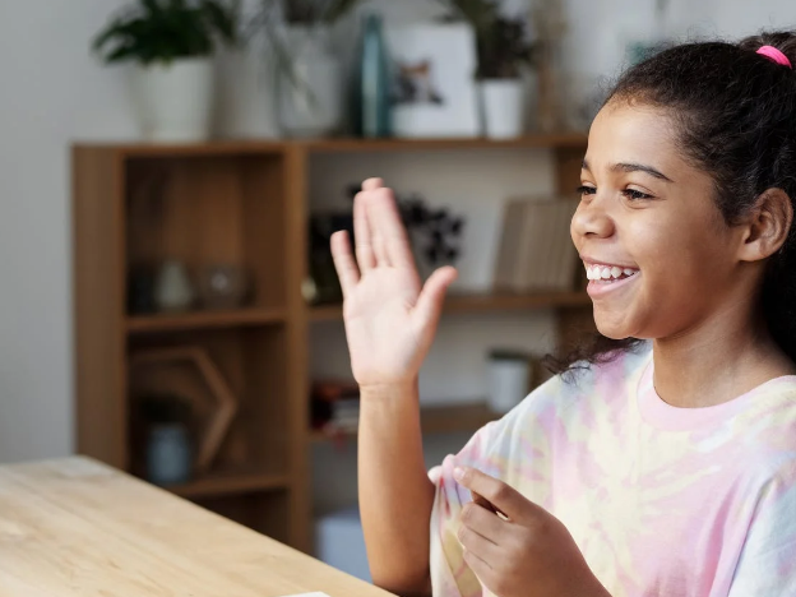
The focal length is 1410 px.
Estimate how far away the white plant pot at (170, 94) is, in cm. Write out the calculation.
Endpoints: (175, 60), (174, 142)
Actual size ≈ 18.5 cm
Size in pixels = sqrt((175 - 174)^2 + (142 - 60)^2) = 82 px
Depth = focal length * actual size / size in pixels = 1410 * 18.5 / 82 = 318.1 cm
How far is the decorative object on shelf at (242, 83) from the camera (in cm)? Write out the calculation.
Endpoints: (239, 45), (247, 140)
Actual size ≈ 23.0 cm
Size in pixels = sqrt((247 - 239)^2 + (140 - 45)^2) = 95 px
Depth = focal length * actual size / size in pixels = 1410 * 23.0 / 95 = 341.4 cm
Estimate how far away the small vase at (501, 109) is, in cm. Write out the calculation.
Endpoints: (502, 78), (502, 139)
Actual size ≈ 14.7 cm
Size in pixels = 139 - 78 = 61 px
Depth = focal length * actual size / size in pixels = 1410 * 14.7 / 61 = 339.8 cm
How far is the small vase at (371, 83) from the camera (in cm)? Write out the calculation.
Endpoints: (369, 14), (375, 138)
Actual size ≈ 29.1 cm
Size in pixels = sqrt((375 - 369)^2 + (138 - 14)^2) = 124 px
Depth = focal length * actual size / size in pixels = 1410 * 29.1 / 124 = 330.9 cm
